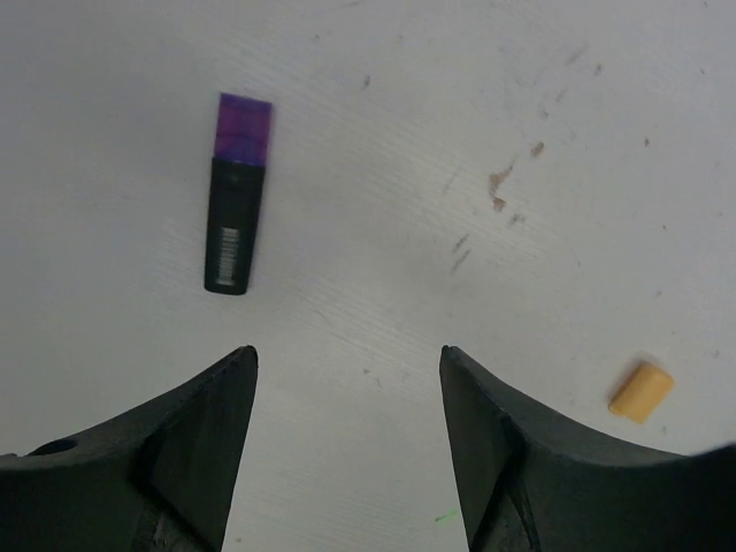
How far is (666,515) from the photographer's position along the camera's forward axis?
45 mm

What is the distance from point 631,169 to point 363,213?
0.167 m

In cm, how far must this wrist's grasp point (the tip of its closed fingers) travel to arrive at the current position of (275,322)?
13.6

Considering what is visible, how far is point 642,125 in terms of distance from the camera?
0.266 meters

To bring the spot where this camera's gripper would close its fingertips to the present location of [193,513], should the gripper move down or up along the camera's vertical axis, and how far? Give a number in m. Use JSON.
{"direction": "down", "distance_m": 0.025}

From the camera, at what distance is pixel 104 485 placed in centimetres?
6.2

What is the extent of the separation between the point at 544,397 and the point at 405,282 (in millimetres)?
134

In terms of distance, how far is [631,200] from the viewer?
279 mm

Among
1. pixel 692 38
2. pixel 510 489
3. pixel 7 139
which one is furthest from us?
pixel 692 38

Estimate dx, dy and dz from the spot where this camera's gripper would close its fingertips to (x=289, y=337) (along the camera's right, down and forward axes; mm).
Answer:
(-45, 11, 129)

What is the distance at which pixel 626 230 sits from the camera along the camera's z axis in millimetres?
284

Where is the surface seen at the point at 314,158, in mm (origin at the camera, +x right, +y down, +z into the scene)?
(-34, -67, 247)

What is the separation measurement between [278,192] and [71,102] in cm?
11.2

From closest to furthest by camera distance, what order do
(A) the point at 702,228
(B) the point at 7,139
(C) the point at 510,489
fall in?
(C) the point at 510,489 < (B) the point at 7,139 < (A) the point at 702,228

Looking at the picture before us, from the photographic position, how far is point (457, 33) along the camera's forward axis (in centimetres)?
23.9

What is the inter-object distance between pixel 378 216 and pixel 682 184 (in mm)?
194

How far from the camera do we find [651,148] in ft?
0.888

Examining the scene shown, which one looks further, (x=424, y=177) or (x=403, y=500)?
(x=403, y=500)

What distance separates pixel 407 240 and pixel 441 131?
6.5 cm

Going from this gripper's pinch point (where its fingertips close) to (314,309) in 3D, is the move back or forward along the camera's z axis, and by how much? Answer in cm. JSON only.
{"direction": "forward", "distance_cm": 12.6}

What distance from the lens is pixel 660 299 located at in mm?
302

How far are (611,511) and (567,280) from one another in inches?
10.14

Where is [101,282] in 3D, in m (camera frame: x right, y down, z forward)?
(-0.157, 0.001, 0.254)

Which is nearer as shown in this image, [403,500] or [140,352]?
[140,352]

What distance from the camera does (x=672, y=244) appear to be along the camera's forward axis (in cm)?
29.1

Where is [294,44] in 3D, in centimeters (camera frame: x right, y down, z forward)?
(-4.2, -12.2, 23.0)

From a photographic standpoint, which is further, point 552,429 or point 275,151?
point 275,151
